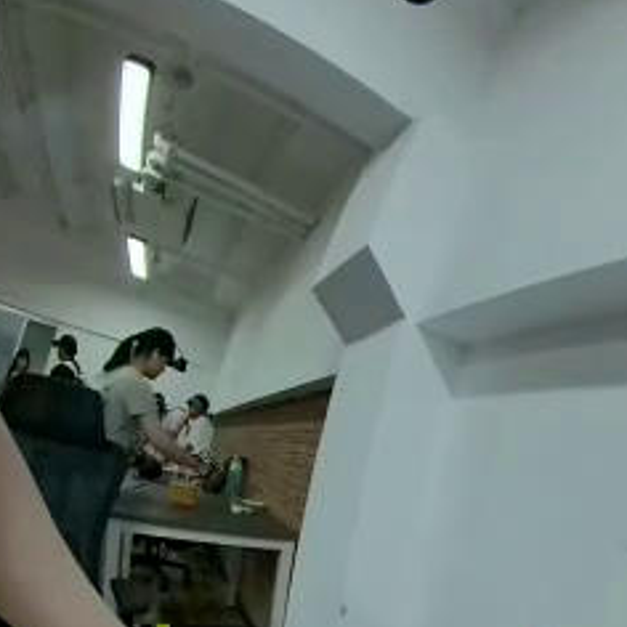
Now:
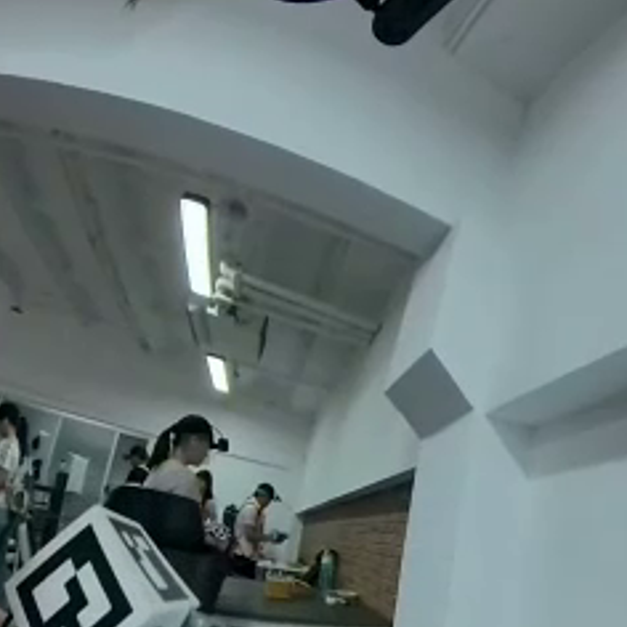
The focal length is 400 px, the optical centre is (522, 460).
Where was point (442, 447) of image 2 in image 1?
[367, 355]
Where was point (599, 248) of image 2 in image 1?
[567, 169]
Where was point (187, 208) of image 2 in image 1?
[128, 72]
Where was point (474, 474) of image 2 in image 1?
[397, 387]
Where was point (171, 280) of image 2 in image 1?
[100, 151]
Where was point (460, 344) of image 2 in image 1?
[401, 246]
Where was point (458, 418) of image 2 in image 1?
[387, 325]
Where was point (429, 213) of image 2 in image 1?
[392, 104]
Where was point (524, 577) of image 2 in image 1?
[439, 498]
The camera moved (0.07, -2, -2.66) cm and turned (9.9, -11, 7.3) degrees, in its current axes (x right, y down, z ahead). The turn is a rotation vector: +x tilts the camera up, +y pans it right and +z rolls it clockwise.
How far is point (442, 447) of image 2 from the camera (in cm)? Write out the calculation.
In image 1: (367, 355)
Lens distortion: too large to triangulate
Depth by eye ≈ 121.5 cm
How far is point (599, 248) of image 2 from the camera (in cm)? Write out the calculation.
In image 1: (567, 169)
Lens distortion: too large to triangulate
Depth by eye ≈ 83.5 cm
